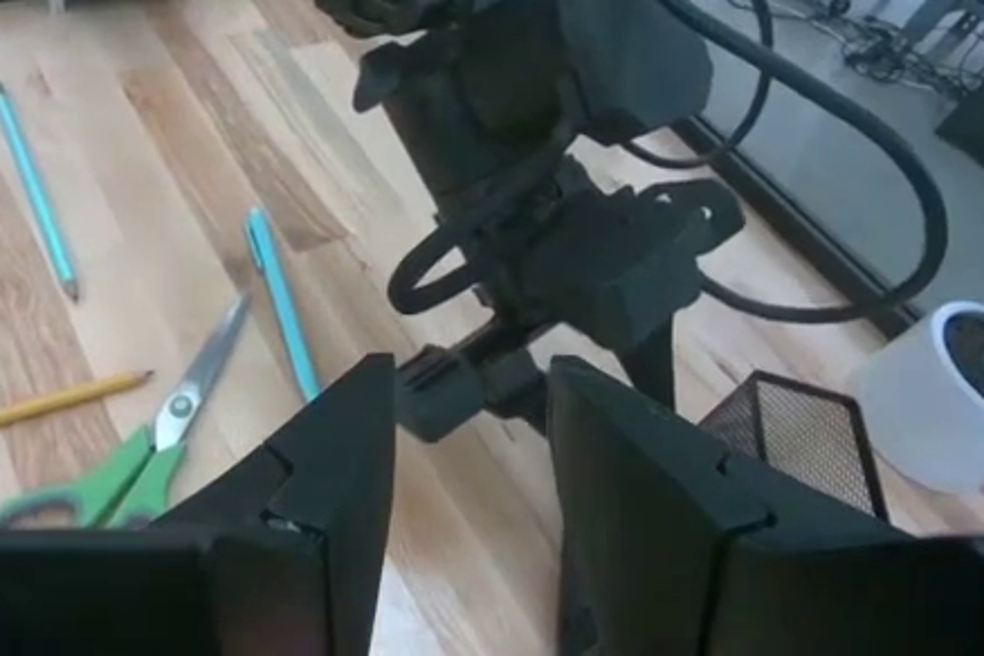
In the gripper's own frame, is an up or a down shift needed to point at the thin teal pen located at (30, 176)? Down.
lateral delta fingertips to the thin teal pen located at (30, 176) 23.3 cm to the left.
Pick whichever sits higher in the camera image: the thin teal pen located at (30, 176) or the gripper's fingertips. The thin teal pen located at (30, 176).
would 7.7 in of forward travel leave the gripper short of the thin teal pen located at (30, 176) Yes.
